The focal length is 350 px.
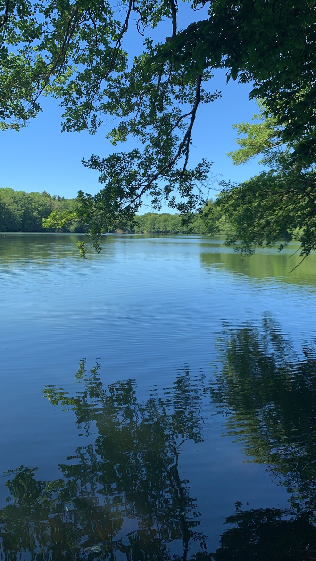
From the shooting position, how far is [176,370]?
9.48 metres

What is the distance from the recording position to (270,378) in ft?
30.0

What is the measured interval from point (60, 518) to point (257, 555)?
2235mm

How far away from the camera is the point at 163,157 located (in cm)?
1010

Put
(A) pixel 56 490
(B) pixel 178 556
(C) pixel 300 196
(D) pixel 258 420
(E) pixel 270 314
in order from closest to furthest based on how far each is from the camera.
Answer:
(B) pixel 178 556 → (A) pixel 56 490 → (D) pixel 258 420 → (C) pixel 300 196 → (E) pixel 270 314

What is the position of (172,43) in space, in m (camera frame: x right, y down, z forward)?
(0.22, -3.54, 5.26)

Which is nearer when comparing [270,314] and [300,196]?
[300,196]

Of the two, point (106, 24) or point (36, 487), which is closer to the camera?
point (36, 487)

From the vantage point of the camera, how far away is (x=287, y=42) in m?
5.04

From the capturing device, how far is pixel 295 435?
5.99 metres

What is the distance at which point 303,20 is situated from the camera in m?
5.04

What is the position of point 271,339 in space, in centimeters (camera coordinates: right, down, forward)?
(424, 219, 1315)

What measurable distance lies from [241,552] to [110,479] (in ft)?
6.41

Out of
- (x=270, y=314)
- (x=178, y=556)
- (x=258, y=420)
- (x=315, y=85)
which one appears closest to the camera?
(x=178, y=556)

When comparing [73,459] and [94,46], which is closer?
[73,459]

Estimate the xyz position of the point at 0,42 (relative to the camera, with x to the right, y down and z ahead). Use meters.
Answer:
(-3.79, -5.74, 8.50)

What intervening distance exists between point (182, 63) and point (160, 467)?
6.24 m

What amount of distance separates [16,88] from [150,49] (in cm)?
407

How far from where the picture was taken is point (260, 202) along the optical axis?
14742 mm

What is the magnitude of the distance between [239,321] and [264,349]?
13.5 feet

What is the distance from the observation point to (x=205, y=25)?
535cm

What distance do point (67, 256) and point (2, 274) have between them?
1768 cm

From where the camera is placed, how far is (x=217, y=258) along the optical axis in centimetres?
4884
